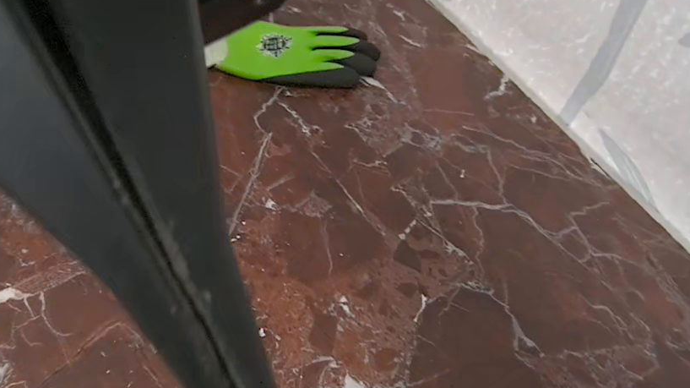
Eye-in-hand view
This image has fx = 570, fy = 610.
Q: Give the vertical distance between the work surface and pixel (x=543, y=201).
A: Around 0.0 centimetres.
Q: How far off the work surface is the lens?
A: Around 37.6 centimetres.
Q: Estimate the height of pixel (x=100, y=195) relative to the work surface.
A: Around 31.6 centimetres.
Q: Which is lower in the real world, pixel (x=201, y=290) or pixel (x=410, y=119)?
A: Pixel (x=410, y=119).
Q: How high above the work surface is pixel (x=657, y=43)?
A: Around 10.8 centimetres.
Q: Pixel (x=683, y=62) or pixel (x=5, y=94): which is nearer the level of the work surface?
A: Pixel (x=683, y=62).
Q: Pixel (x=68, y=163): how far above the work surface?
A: Around 32.0 centimetres.
